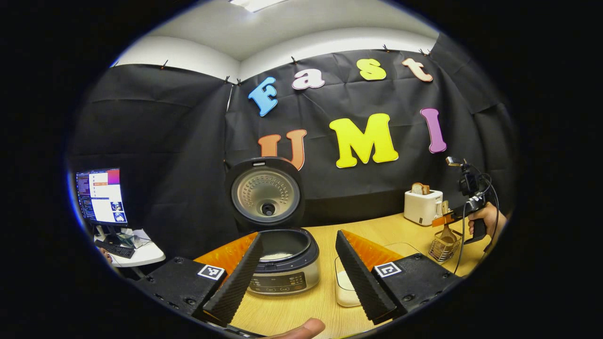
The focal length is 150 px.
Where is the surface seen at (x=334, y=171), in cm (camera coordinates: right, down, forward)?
(17.3, 0.2, 73.8)

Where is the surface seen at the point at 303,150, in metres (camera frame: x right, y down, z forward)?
(0.018, -0.127, 0.797)

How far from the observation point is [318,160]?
76.7cm

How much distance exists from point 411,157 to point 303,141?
0.59 m

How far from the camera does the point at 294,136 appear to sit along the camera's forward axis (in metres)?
0.82

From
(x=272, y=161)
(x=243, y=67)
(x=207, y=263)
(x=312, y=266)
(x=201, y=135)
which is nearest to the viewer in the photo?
(x=207, y=263)

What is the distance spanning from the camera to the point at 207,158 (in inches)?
32.78

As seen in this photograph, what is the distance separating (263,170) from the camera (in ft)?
1.17

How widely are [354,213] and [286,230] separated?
457 millimetres

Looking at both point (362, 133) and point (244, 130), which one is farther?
point (244, 130)

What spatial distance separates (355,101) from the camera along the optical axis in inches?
27.23

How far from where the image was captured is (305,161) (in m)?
0.79

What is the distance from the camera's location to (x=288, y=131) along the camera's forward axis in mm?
834

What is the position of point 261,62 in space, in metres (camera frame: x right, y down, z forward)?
(-0.388, -1.221, 1.068)

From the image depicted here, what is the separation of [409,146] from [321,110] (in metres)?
0.52

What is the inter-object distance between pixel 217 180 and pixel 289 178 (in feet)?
2.35

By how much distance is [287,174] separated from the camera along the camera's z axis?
0.37 metres

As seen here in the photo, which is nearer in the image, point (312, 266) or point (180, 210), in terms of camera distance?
point (312, 266)

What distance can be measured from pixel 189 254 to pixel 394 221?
1188 mm

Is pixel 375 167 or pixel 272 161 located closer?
pixel 272 161

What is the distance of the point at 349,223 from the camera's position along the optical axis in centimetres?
70.4

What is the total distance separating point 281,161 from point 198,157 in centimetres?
73.7

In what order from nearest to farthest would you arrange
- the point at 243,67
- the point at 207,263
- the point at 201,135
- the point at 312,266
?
the point at 207,263, the point at 312,266, the point at 201,135, the point at 243,67
